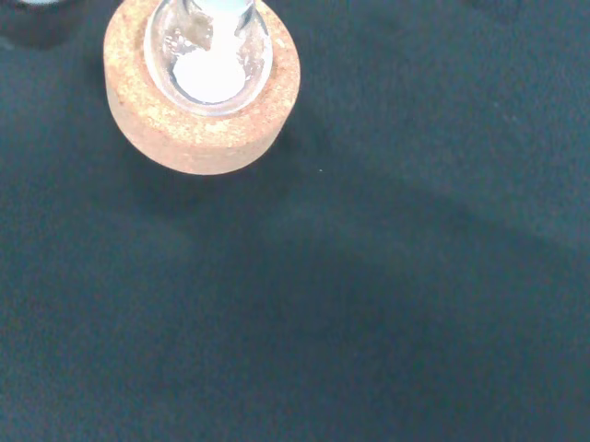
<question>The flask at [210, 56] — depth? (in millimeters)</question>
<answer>around 214 millimeters</answer>
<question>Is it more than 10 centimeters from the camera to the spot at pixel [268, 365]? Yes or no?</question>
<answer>yes</answer>
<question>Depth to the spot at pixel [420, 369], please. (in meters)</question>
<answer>around 0.247 meters</answer>
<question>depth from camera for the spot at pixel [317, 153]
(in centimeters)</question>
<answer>around 26.3 centimeters</answer>
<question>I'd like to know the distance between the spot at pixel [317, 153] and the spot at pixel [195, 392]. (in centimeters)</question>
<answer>around 11.9 centimeters</answer>
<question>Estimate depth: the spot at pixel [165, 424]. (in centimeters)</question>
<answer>around 21.2 centimeters</answer>
